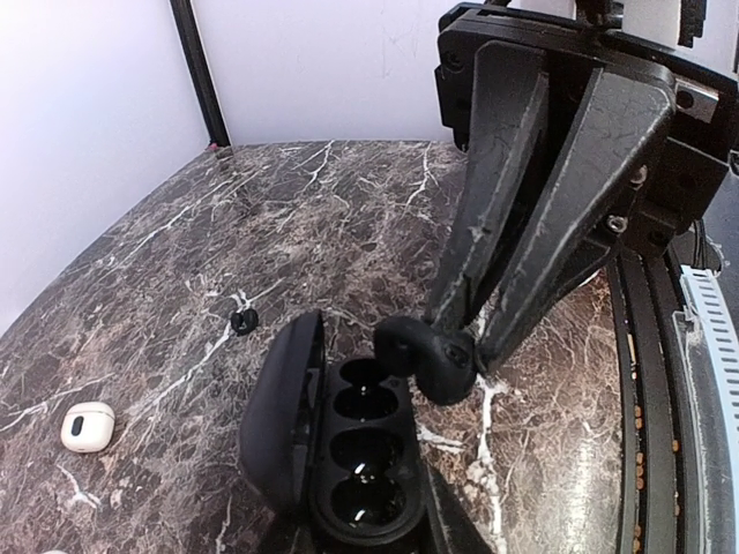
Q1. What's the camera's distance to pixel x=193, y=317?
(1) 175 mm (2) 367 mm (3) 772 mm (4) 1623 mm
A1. 2

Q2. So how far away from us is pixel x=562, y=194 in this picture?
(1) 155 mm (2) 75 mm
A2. 2

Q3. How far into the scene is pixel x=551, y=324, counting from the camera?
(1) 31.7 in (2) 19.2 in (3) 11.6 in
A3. 3

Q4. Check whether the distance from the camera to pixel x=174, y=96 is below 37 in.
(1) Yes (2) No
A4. 1

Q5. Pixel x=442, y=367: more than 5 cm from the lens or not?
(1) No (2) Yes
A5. 2

